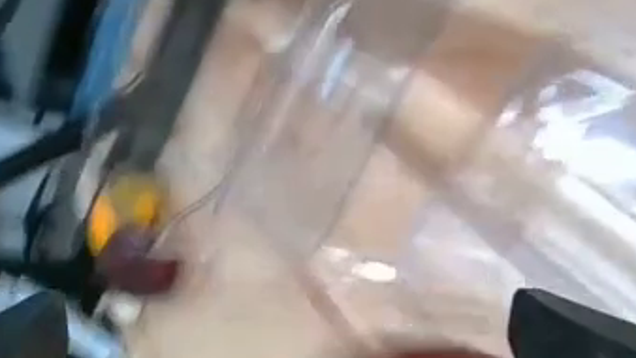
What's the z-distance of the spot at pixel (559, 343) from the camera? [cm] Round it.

10 cm

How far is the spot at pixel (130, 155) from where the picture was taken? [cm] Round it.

57 cm

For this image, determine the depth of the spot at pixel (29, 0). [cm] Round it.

87 cm

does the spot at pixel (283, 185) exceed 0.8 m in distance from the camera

Nope

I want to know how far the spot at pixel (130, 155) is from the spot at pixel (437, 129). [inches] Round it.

14 in

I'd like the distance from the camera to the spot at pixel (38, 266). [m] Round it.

0.59 m

